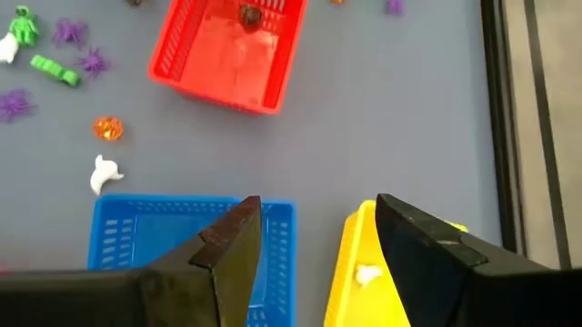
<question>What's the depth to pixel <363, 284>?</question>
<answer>298 mm</answer>
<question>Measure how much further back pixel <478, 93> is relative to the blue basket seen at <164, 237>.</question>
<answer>112 mm</answer>
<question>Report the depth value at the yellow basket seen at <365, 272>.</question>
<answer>297 mm</answer>
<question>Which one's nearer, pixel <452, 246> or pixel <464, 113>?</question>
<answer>pixel <452, 246></answer>
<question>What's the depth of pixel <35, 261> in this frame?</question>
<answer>246 mm</answer>
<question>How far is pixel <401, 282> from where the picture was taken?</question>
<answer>86 mm</answer>
